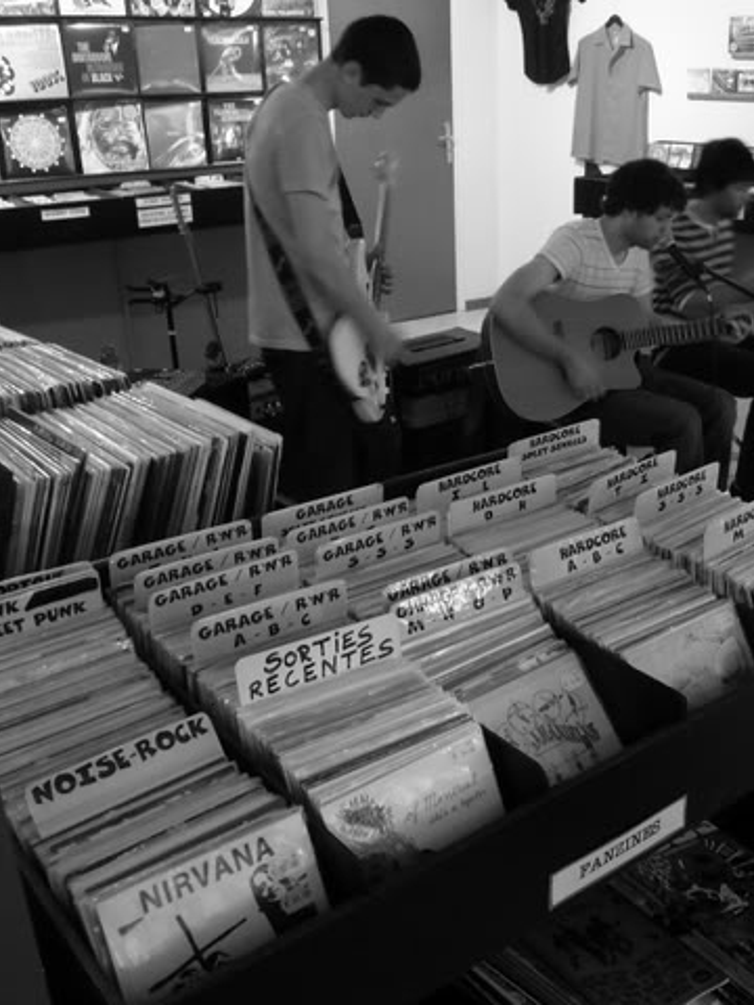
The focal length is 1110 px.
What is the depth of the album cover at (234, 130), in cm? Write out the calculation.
Opposite edges: (235, 98), (235, 163)
Physical size: about 34.4 cm
Apparent size = 163 - 98 = 65 px
Depth = focal length * physical size / apparent size = 1110 * 34.4 / 65 = 587.4 cm
